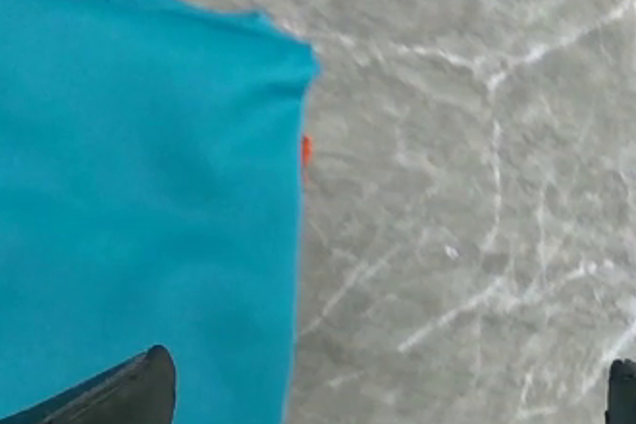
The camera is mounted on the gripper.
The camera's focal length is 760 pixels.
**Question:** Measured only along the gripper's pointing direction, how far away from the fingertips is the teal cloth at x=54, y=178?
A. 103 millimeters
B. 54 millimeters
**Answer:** A

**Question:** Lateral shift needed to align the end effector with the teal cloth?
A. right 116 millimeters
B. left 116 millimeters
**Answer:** B

